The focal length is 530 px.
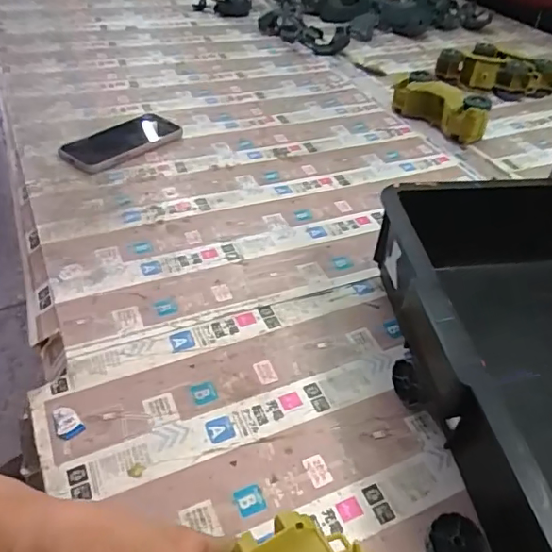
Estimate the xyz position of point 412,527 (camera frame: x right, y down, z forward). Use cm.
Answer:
(9.6, 17.7, 36.9)

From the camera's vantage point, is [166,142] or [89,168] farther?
[166,142]

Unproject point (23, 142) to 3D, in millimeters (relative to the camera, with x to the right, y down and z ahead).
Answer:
(-351, -186, 736)

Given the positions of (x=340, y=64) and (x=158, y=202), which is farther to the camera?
(x=340, y=64)

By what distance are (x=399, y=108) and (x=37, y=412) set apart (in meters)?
0.713

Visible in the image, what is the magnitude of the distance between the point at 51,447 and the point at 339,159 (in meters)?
0.527

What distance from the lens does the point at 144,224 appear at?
0.598 m

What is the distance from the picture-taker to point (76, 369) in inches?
17.34

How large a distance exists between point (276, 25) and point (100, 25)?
1.239 ft

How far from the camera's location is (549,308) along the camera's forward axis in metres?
0.535

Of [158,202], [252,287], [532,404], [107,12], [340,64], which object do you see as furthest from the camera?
[107,12]

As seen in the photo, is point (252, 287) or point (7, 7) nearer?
point (252, 287)

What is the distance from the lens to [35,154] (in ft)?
2.314

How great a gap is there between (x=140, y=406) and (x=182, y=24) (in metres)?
1.042

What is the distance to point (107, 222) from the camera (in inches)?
23.56

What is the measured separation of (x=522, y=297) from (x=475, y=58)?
1.976 ft

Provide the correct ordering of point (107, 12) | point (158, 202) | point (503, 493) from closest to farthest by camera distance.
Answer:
point (503, 493), point (158, 202), point (107, 12)

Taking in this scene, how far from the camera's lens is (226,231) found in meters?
0.598

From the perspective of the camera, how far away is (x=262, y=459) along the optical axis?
39.5 cm

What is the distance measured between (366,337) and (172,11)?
1092 millimetres

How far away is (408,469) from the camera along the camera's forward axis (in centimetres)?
39.8

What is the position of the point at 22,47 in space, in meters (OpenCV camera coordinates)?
(-0.484, -0.435, 1.012)

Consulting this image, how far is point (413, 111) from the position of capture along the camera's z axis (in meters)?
0.863
